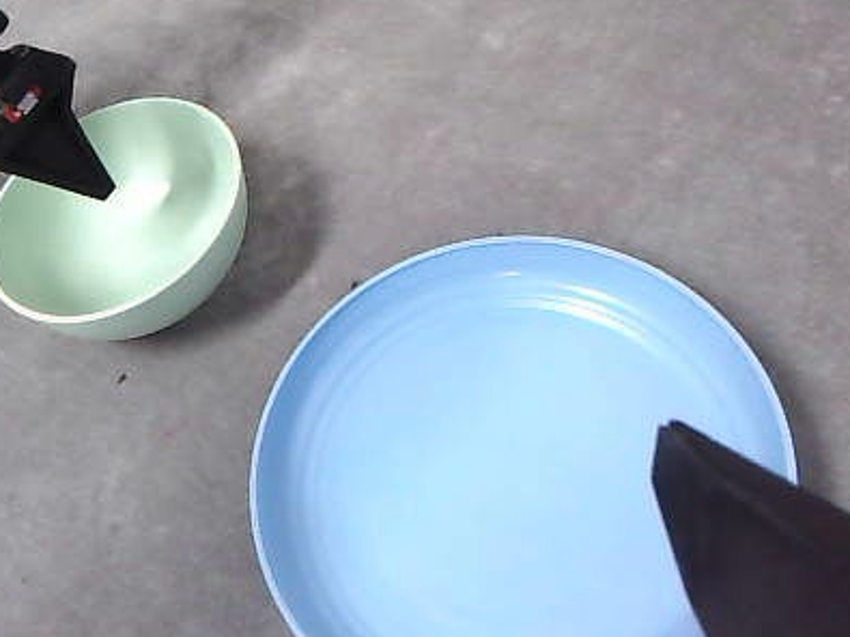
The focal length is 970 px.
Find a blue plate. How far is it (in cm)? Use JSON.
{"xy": [463, 549], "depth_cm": 36.7}
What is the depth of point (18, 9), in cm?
68.4
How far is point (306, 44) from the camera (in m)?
0.57
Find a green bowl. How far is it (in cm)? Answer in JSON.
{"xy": [119, 267], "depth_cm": 50.8}
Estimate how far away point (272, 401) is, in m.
0.40
